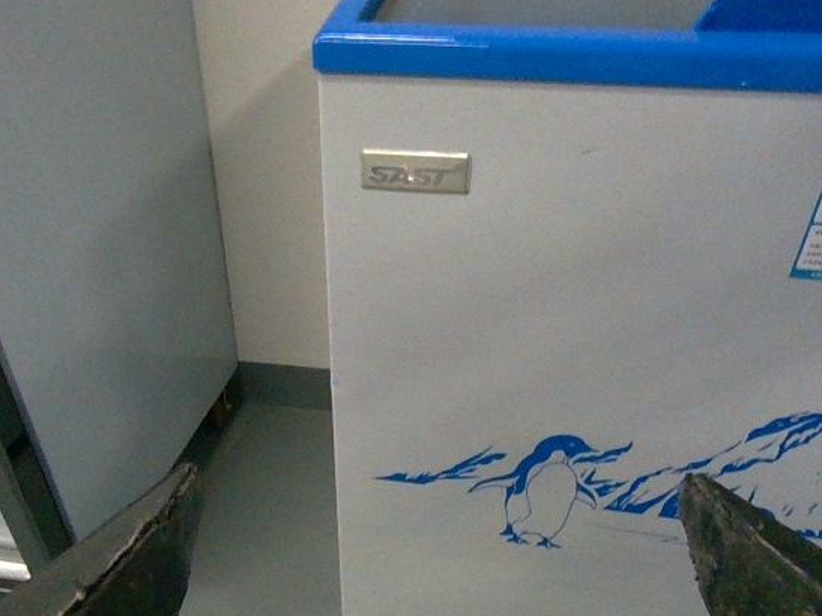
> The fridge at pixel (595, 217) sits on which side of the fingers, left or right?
right
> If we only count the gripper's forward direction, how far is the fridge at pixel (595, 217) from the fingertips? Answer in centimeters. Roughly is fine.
29 centimetres
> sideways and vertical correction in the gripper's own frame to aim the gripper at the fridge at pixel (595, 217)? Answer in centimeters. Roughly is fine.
12 centimetres right / 4 centimetres down
